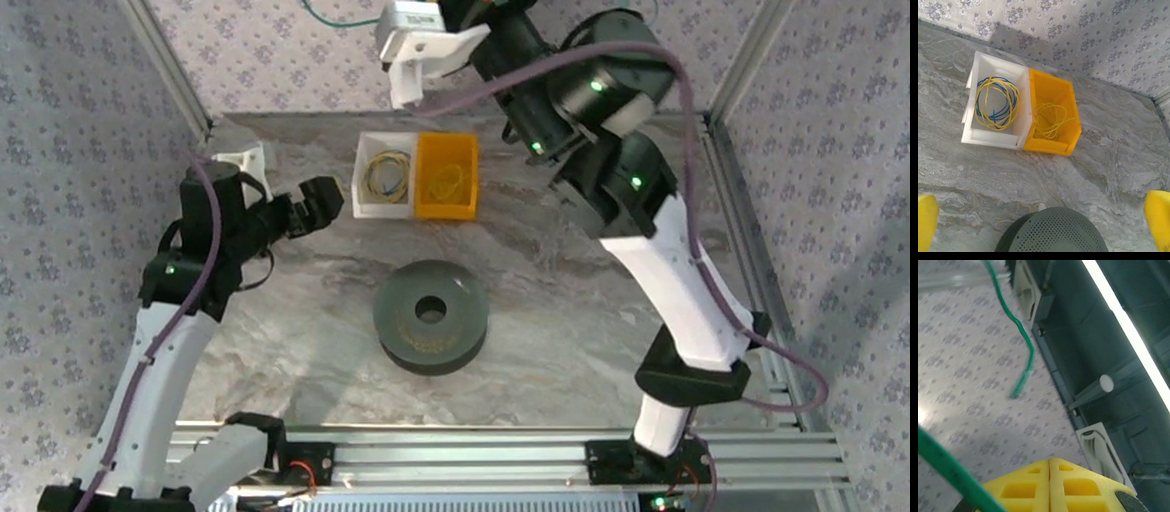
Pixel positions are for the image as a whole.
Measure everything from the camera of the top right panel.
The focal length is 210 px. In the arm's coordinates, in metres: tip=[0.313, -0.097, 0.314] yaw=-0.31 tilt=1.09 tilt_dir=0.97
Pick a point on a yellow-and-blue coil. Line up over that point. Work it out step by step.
Yellow-and-blue coil: pixel (980, 107)
Spot straight below the gripper: (947, 241)
Error right in the image: about 0.007 m
Error up in the image: about 0.240 m
Image right, in the arm's axes = (cos(yaw), sin(yaw)) = (cos(-0.31), sin(-0.31)) = (0.952, -0.305)
Image up, in the arm's axes = (-sin(yaw), cos(yaw)) = (0.305, 0.952)
Move = error right * image right + error up * image up = 0.007 * (0.952, -0.305) + 0.240 * (0.305, 0.952) = (0.080, 0.226) m
Target = tip + move = (0.313, -0.097) + (0.080, 0.226) = (0.393, 0.129) m
Distance to move = sqrt(0.080^2 + 0.226^2) = 0.240 m
Lined up before moving (within 0.02 m)? 0.240 >= 0.02, so no
